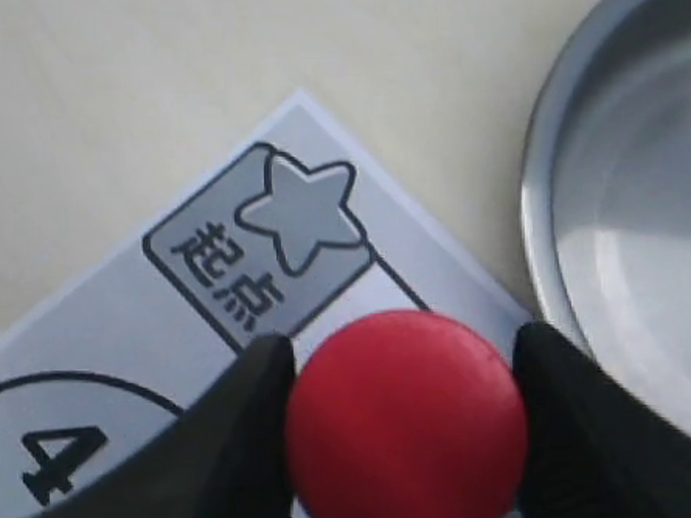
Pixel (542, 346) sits 4.2 inches from the camera.
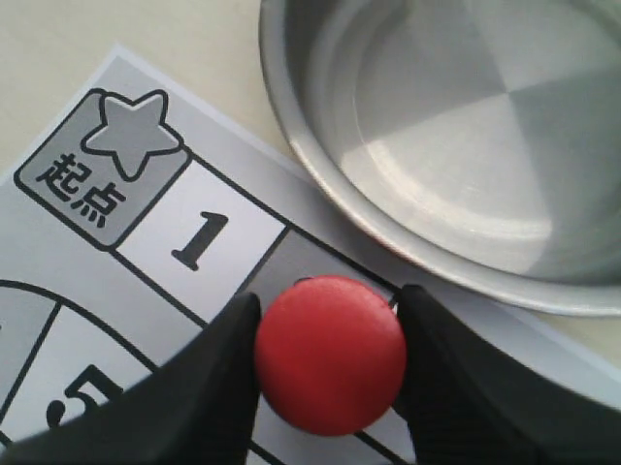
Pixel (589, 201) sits 6.7 inches from the camera.
